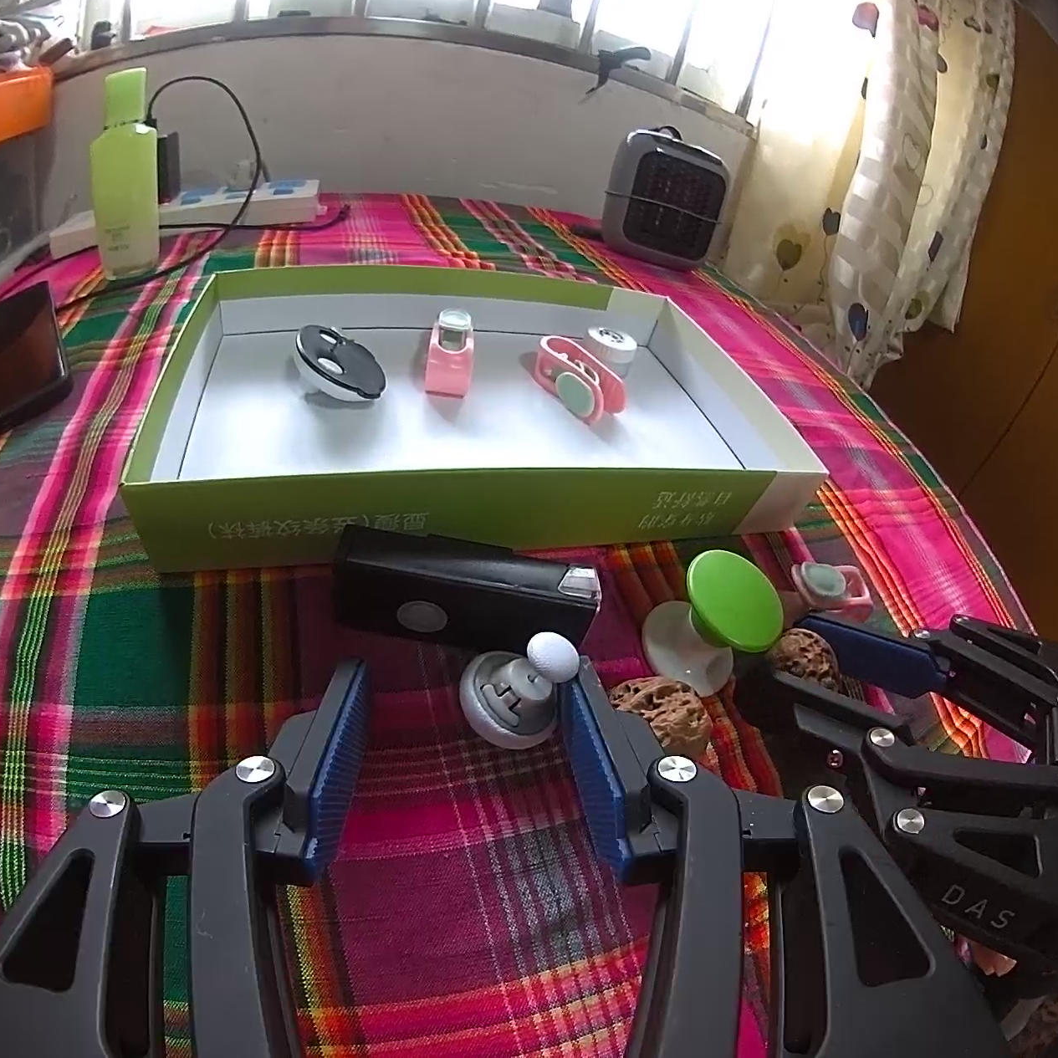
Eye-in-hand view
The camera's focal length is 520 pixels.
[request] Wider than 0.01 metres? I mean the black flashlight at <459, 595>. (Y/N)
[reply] Y
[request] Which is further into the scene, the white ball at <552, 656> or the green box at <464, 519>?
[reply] the green box
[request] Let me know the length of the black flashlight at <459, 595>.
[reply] roughly 0.065 metres
